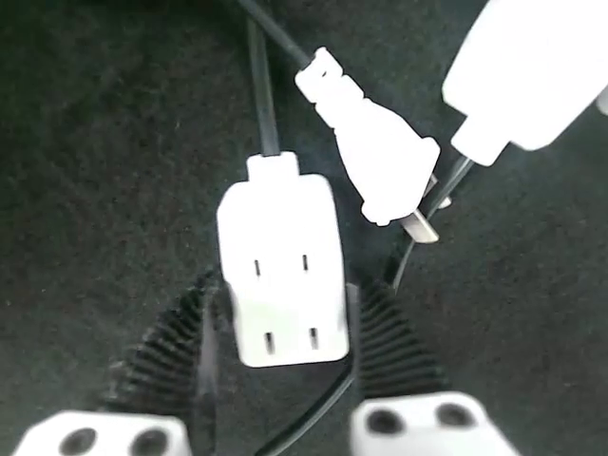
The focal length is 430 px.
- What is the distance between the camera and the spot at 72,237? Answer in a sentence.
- Its depth is about 4.8 inches.
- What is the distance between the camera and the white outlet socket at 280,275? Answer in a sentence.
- Its depth is about 4.1 inches.
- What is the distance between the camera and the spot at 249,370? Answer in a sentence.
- Its depth is about 5.7 inches.
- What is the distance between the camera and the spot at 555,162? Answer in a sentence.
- Its depth is about 4.6 inches.
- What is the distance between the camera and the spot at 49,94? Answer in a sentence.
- Its depth is about 4.1 inches.
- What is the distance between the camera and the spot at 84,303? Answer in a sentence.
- Its depth is about 5.2 inches.
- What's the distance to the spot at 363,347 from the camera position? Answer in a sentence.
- I'd estimate 3.8 inches.
